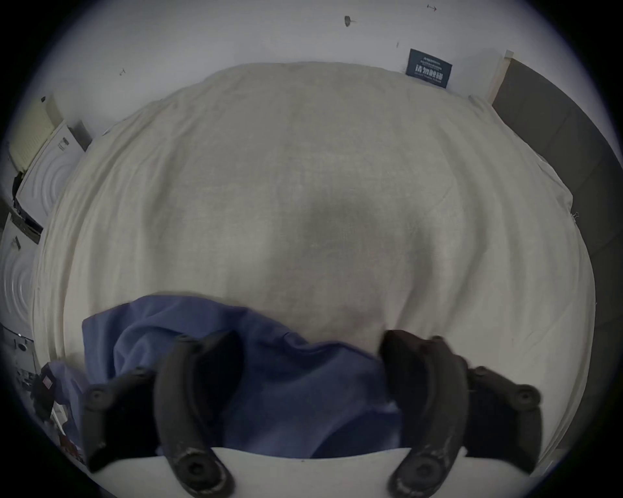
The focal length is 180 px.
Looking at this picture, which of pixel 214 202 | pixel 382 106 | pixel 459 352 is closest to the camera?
pixel 459 352

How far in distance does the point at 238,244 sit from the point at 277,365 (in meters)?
0.078

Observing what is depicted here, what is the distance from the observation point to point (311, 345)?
0.081 meters

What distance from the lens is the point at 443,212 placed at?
0.121 m

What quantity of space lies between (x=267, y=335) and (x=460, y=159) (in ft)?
0.843

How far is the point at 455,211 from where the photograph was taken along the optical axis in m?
0.121

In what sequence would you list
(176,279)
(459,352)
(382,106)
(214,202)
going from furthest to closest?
(382,106), (214,202), (176,279), (459,352)

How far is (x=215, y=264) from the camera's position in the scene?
111 millimetres

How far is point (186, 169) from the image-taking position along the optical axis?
151 millimetres

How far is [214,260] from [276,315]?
0.055 metres

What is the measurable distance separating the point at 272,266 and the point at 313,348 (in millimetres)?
54

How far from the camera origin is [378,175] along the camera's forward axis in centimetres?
13.7

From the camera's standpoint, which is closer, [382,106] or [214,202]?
[214,202]

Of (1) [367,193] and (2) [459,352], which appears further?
(1) [367,193]

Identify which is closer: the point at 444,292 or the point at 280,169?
the point at 444,292

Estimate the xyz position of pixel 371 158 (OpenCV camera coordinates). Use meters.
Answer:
(0.054, -0.082, 0.147)

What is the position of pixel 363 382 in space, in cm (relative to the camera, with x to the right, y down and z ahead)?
(2.2, 5.7, 6.3)

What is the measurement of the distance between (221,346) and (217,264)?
6.2cm

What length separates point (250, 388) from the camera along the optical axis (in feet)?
0.208

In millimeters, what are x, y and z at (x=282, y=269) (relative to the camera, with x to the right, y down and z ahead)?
(-17, 12, 108)

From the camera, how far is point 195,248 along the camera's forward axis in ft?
0.378

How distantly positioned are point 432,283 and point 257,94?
0.354 m

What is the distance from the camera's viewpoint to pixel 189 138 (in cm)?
17.9
